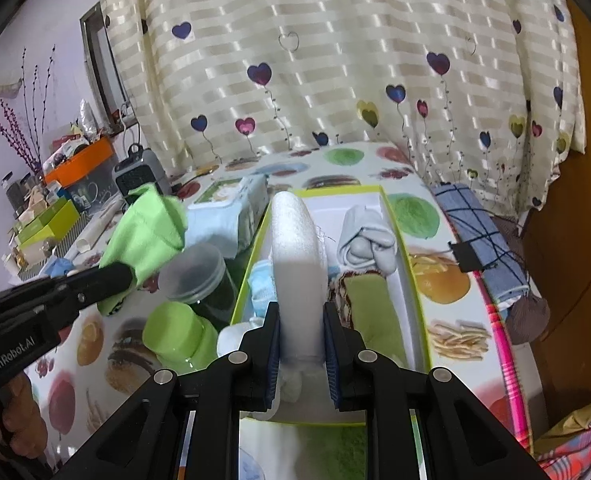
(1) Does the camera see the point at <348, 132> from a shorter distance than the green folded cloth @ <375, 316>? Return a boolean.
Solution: False
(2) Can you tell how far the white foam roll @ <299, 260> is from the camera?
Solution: 118 mm
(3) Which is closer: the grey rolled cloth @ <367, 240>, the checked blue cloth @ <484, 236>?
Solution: The grey rolled cloth
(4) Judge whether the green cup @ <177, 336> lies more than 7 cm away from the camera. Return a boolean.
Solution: True
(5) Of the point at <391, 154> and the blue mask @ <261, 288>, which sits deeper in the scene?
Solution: The point at <391, 154>
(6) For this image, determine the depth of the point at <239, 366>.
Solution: 72 mm
